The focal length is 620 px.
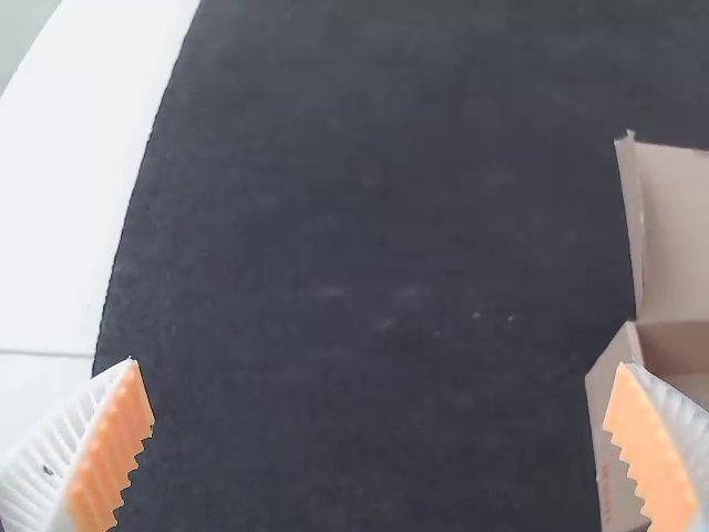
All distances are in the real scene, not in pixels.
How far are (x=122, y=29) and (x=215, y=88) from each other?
228 mm

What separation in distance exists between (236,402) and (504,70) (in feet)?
1.45

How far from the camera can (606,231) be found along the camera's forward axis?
50.3 cm

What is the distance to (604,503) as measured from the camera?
369mm

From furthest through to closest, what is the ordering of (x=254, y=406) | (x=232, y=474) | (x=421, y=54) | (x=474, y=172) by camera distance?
(x=421, y=54), (x=474, y=172), (x=254, y=406), (x=232, y=474)

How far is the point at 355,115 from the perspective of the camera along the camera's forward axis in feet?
1.85

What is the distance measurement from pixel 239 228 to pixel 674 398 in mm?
420

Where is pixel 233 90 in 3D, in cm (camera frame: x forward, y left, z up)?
(58.2, 15.2, 19.0)

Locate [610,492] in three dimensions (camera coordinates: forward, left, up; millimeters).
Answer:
(363, -155, -146)

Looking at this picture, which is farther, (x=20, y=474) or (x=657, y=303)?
(x=657, y=303)

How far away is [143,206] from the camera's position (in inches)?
19.55

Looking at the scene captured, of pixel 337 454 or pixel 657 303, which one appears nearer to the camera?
pixel 657 303

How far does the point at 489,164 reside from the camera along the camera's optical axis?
1.762 feet

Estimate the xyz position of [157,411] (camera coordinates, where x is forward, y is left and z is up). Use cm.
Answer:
(39.7, 15.8, -9.5)

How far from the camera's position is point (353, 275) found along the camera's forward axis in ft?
1.53

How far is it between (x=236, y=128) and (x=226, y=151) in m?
0.03

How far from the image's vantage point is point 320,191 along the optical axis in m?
0.51

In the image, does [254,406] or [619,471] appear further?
[254,406]

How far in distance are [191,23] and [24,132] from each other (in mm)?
246

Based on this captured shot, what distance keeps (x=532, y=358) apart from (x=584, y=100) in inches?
12.60

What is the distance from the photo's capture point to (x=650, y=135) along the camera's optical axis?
0.58 meters

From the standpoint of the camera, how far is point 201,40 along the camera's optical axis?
0.64 meters

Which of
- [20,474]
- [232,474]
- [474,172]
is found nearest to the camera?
[20,474]
